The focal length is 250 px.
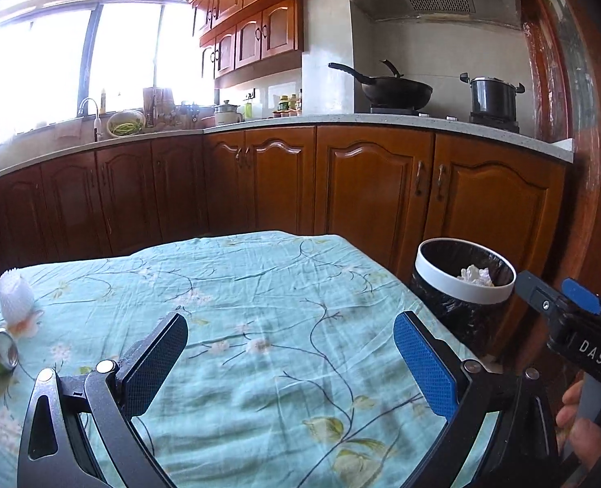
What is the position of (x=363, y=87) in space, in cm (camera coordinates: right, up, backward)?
(27.8, 66.9, -90.4)

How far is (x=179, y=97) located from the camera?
5.330 feet

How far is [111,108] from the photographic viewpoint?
4.211ft

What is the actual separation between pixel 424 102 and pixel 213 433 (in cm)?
119.4

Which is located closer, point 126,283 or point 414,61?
point 126,283

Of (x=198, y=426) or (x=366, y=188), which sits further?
(x=366, y=188)

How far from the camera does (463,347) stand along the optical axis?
0.749 ft

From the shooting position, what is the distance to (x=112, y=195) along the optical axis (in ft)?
3.65

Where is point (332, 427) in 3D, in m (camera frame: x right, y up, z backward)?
(0.027, -0.145, -0.159)

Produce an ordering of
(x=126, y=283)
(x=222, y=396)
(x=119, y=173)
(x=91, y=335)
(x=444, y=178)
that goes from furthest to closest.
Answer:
(x=119, y=173) > (x=444, y=178) > (x=126, y=283) > (x=91, y=335) > (x=222, y=396)

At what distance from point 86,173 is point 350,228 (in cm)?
138.7

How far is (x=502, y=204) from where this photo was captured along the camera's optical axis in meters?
0.56

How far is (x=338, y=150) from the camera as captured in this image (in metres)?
0.88

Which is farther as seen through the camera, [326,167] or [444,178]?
[326,167]

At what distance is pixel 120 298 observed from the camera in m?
0.29

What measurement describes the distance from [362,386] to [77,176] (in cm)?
152.5

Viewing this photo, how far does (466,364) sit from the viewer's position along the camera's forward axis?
0.07 metres

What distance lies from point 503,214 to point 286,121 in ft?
2.94

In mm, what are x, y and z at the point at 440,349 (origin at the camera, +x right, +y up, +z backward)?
(54, -40, -79)

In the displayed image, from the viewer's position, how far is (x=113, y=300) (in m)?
0.28

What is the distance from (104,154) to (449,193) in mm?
1604

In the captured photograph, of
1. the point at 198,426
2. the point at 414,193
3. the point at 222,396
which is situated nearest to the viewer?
the point at 198,426

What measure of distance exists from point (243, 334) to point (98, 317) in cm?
20.8
